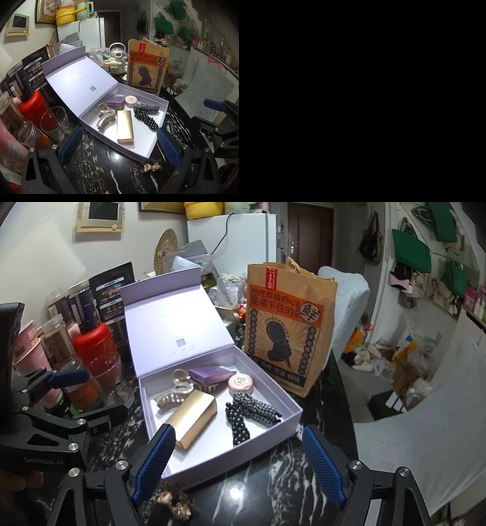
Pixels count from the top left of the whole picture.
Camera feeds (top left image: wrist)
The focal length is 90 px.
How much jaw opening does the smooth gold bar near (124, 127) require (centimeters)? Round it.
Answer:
approx. 4 cm
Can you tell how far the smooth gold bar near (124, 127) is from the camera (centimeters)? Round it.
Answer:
approx. 25 cm
